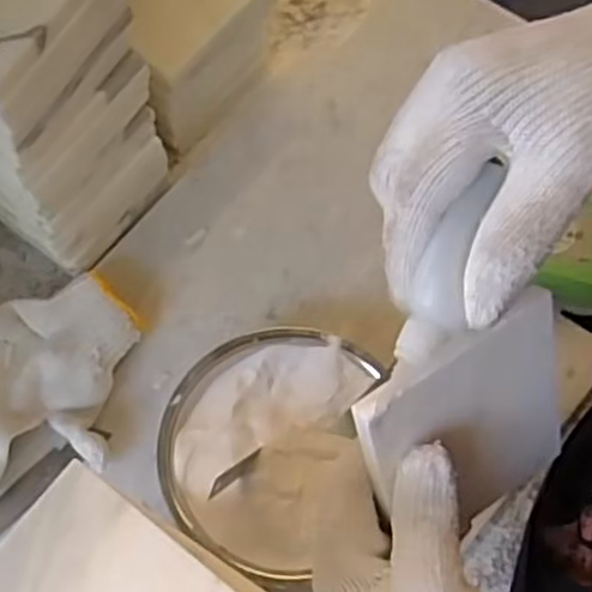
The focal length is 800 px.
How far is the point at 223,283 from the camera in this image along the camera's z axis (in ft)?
1.81

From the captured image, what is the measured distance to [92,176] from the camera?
48.3cm

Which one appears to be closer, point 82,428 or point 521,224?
point 521,224

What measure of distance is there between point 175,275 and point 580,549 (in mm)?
309

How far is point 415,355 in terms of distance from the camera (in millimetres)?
321

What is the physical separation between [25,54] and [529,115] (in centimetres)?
22.1

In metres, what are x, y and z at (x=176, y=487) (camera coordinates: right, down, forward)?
(-0.070, 0.112, 0.460)

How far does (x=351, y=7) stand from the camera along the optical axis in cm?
66.7

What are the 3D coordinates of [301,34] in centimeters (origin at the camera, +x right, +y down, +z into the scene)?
(0.2, -20.2, 65.0)

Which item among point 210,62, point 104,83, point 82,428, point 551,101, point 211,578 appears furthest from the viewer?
point 210,62

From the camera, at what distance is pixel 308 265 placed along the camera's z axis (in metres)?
0.56

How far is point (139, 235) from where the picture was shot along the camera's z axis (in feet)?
1.84

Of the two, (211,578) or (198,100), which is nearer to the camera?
(211,578)

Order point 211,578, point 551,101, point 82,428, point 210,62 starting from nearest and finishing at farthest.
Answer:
1. point 211,578
2. point 551,101
3. point 82,428
4. point 210,62

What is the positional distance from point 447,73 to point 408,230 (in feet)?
0.19

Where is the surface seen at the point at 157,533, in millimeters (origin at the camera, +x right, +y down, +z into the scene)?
(-46, 80, 261)

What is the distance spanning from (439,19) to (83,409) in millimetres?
399

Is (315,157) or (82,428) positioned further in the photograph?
(315,157)

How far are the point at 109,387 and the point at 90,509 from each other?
249 millimetres

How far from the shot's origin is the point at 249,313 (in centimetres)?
54.3

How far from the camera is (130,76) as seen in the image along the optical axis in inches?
17.89

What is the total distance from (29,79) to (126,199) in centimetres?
17.0

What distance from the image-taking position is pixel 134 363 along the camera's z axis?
0.52m
